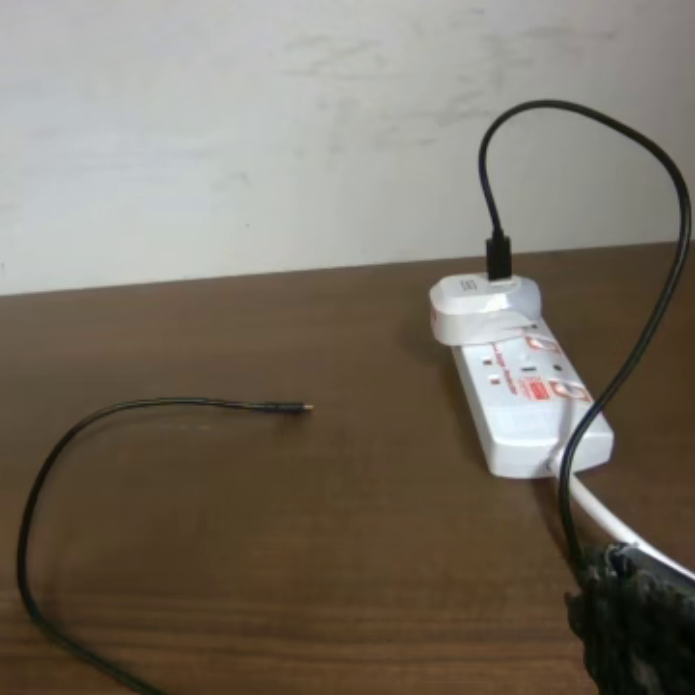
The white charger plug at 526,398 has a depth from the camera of 362 mm.
